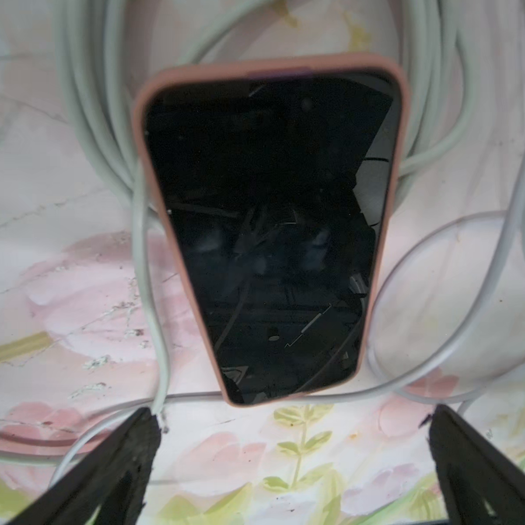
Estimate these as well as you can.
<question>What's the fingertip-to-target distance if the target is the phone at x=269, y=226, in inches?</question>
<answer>Close to 2.4in.</answer>
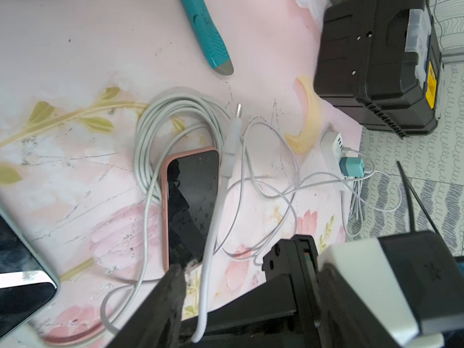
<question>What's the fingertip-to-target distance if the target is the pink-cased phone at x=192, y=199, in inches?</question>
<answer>Close to 8.0in.</answer>
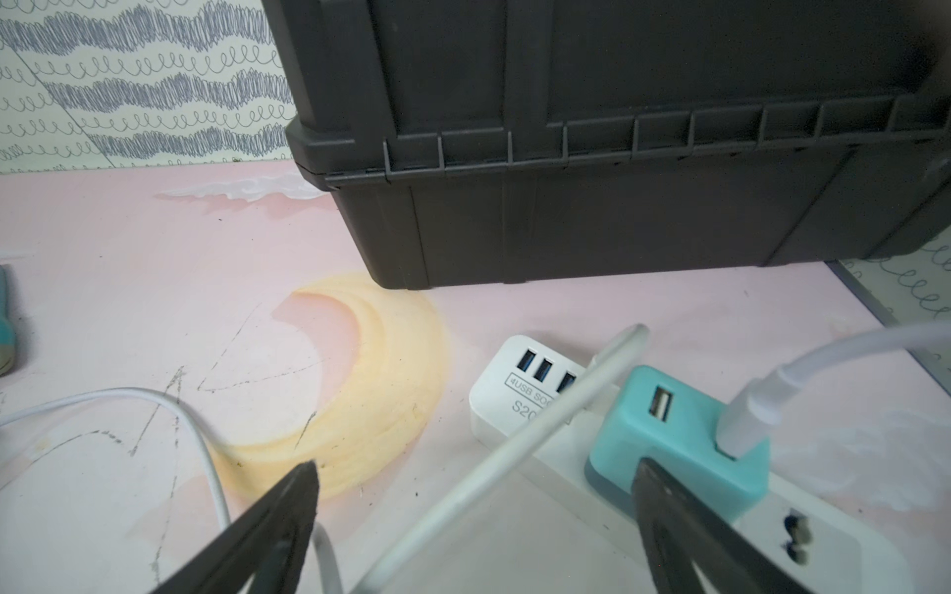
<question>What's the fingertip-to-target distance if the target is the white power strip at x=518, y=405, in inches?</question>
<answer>Close to 2.5in.</answer>
